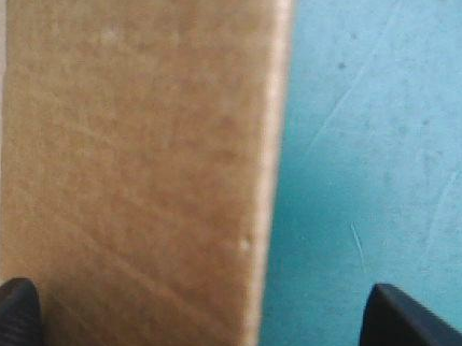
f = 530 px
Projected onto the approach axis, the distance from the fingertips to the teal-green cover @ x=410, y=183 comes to 6 centimetres.
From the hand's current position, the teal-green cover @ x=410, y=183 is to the right.
